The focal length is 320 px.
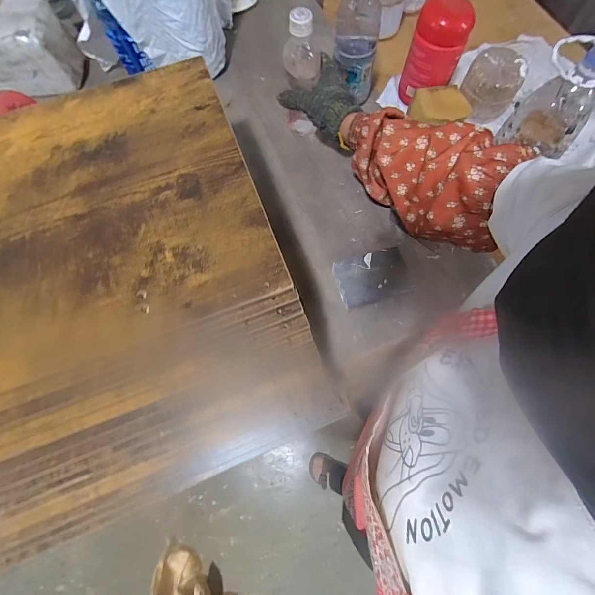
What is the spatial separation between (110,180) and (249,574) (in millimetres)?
1275

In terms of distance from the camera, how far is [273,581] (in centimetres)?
106.1

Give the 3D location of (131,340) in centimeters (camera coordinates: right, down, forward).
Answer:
(-14.6, 3.7, 27.9)

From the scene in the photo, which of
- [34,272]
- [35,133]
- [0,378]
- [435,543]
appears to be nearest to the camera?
[435,543]

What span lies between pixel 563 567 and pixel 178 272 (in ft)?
1.03

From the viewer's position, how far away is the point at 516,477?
0.17 meters

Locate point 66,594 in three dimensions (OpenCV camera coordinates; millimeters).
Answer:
(-759, 973, 1035)

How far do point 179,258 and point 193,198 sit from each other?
6.9cm

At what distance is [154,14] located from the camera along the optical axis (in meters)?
0.50

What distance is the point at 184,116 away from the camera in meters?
0.36

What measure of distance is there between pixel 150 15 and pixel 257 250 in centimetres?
48.1

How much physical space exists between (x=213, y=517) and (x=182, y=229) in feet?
3.82

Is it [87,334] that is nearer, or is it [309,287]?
[87,334]

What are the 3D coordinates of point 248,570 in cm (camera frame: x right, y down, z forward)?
(-16.7, 92.0, 106.3)

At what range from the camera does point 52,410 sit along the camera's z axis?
11.45 inches

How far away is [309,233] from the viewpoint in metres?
0.50

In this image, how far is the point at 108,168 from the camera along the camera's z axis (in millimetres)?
342

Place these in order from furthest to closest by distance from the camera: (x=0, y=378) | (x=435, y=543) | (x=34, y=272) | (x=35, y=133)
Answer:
(x=35, y=133)
(x=34, y=272)
(x=0, y=378)
(x=435, y=543)

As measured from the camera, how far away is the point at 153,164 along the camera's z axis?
342 mm

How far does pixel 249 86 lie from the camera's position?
60.4cm

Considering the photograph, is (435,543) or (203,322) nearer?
(435,543)

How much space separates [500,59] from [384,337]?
1.611ft

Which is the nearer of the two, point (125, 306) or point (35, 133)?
point (125, 306)
